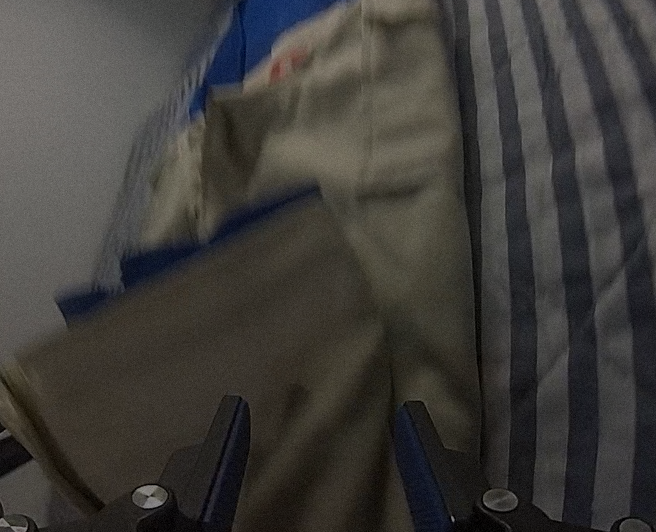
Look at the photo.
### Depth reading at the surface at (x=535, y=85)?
roughly 19.0 cm

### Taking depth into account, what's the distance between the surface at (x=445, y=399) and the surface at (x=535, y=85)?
roughly 14.4 cm

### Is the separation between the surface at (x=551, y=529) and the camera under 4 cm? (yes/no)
no

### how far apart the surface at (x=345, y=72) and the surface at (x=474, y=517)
roughly 23.9 cm

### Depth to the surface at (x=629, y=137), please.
roughly 14.7 cm

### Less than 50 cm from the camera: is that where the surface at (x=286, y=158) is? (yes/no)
yes

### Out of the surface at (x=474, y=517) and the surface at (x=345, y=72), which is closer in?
the surface at (x=474, y=517)

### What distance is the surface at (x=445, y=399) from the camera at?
roughly 15.2 cm

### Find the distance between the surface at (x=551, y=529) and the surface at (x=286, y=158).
roughly 23.4 cm

